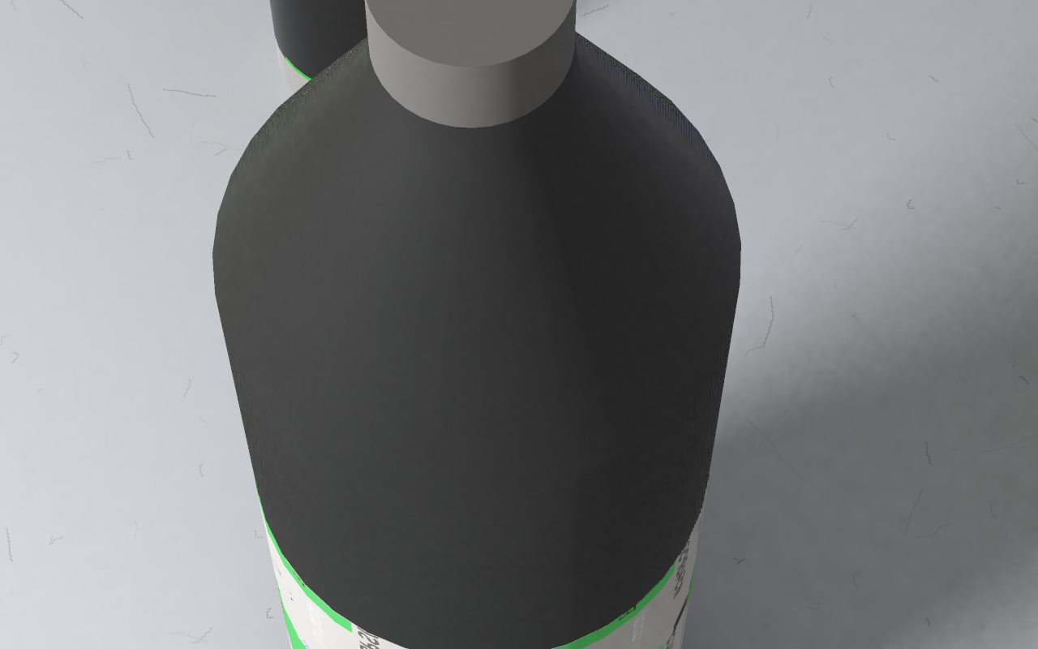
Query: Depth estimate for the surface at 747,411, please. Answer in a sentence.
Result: The camera sees the surface at 747,411 at a depth of 0.679 m.
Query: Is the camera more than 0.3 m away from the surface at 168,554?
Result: yes
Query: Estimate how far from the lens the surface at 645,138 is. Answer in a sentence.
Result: The surface at 645,138 appears at a camera distance of 0.407 m.
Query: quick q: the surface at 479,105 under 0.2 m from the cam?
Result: no
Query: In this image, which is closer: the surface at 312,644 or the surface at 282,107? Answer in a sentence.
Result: Weighing the surface at 312,644 against the surface at 282,107 for camera distance, the nearer is the surface at 282,107.
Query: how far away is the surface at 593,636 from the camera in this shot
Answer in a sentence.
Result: From the look of it, the surface at 593,636 is 0.488 m from the camera.
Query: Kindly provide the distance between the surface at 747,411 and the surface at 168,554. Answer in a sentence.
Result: The actual distance between the surface at 747,411 and the surface at 168,554 is close to 0.153 m.
